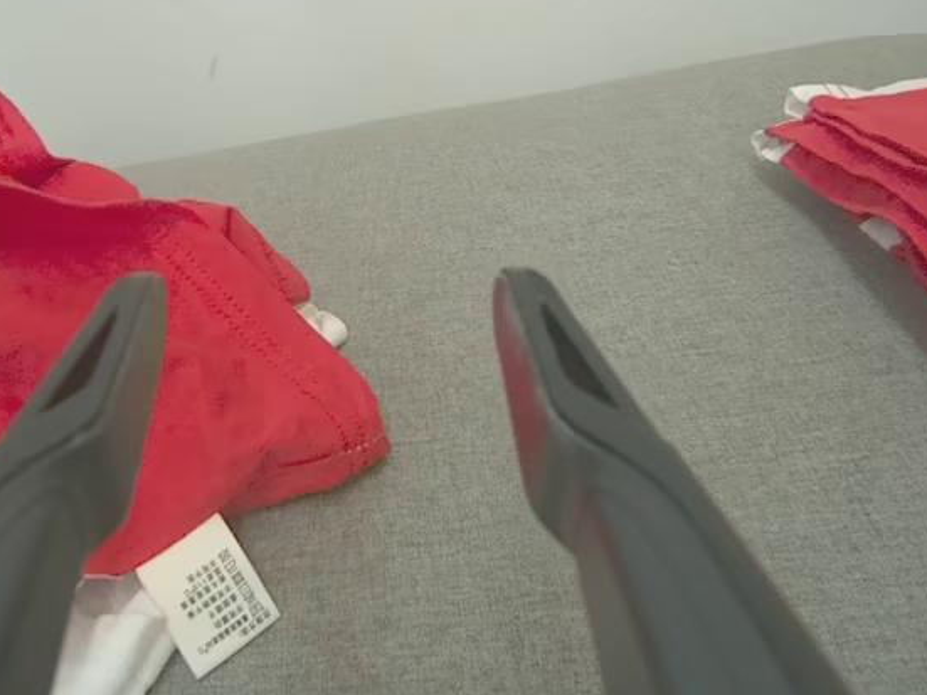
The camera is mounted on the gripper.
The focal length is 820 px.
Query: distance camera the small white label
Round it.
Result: 21 cm
